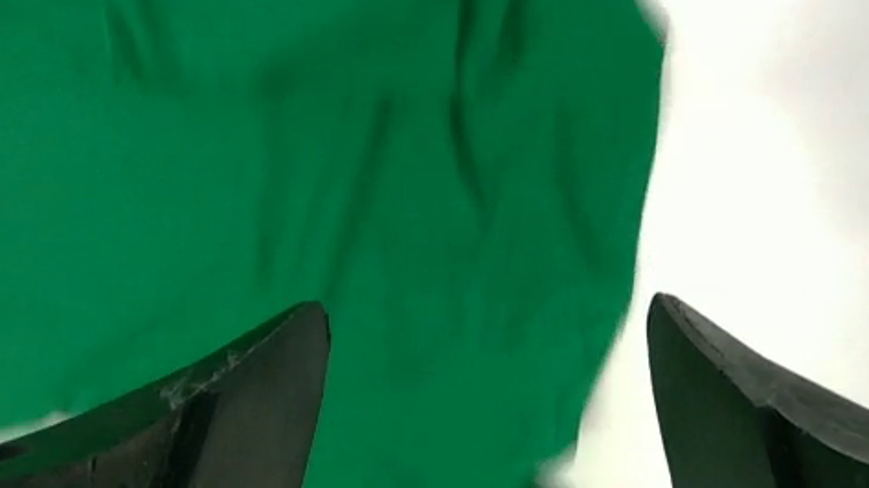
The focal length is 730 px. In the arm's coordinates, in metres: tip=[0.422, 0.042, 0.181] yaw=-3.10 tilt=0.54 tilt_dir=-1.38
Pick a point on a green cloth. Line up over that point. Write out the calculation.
Green cloth: at (278, 39)
Going straight down, the gripper lands at: (532, 144)
Error right in the image ≈ -0.096 m
Error up in the image ≈ 0.041 m
Image right, in the arm's axes = (cos(yaw), sin(yaw)) = (cos(-3.10), sin(-3.10)) = (-0.999, -0.042)
Image up, in the arm's axes = (-sin(yaw), cos(yaw)) = (0.042, -0.999)
Move = error right × image right + error up × image up = -0.096 × (-0.999, -0.042) + 0.041 × (0.042, -0.999) = (0.098, -0.037) m
Goal = tip + move = (0.422, 0.042) + (0.098, -0.037) = (0.520, 0.005) m
Length of the move = √(0.098² + (-0.037)²) = 0.105 m
Lined up before the move (within 0.02 m)? 0.105 ≥ 0.02, so no
